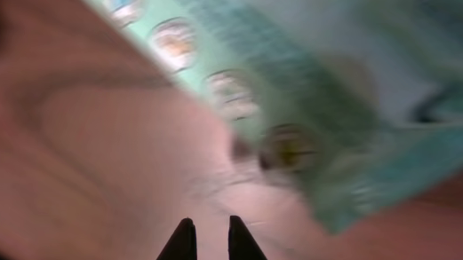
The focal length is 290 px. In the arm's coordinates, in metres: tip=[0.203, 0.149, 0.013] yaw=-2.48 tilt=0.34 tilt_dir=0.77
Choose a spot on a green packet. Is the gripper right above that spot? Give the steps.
Green packet: pixel (259, 46)
Spot straight below the gripper: (229, 193)
Gap right in the picture ~ 0.008 m
Gap up in the picture ~ 0.059 m
Picture right, in the arm's axes = (cos(yaw), sin(yaw)) = (cos(-2.48), sin(-2.48)) = (-0.789, -0.614)
Picture up, in the arm's axes = (-sin(yaw), cos(yaw)) = (0.614, -0.789)
Move = gap right * picture right + gap up * picture up = 0.008 * (-0.789, -0.614) + 0.059 * (0.614, -0.789) = (0.030, -0.051) m
Target = tip + move = (0.203, 0.149) + (0.030, -0.051) = (0.233, 0.098) m
Length of the move = sqrt(0.030**2 + (-0.051)**2) = 0.059 m
Lined up (within 0.02 m)? 0.059 >= 0.02, so no
